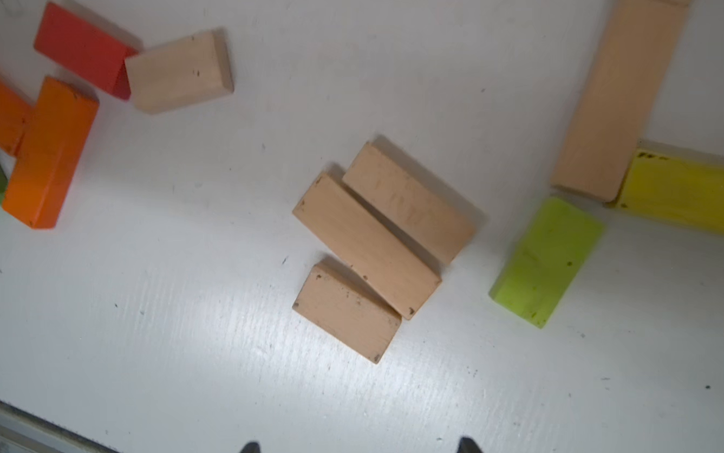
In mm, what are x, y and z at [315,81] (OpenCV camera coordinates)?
(-28, -81, 229)

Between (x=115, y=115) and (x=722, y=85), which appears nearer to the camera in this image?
(x=722, y=85)

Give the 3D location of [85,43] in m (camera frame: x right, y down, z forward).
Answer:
(-0.171, -0.104, 0.226)

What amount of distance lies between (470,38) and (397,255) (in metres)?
0.123

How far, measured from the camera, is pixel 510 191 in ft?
0.722

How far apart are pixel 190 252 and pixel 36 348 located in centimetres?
14.2

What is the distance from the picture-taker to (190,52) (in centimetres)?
22.5

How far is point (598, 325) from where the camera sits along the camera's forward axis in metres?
0.216

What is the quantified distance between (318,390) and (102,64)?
23.4 centimetres

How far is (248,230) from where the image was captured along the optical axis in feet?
0.765

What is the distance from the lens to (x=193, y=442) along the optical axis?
0.240 m

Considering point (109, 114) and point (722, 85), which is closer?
point (722, 85)

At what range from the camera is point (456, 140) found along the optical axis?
22.2 cm

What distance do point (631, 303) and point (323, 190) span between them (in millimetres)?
189

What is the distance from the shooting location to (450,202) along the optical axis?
223mm

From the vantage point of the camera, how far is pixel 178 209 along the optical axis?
238 mm
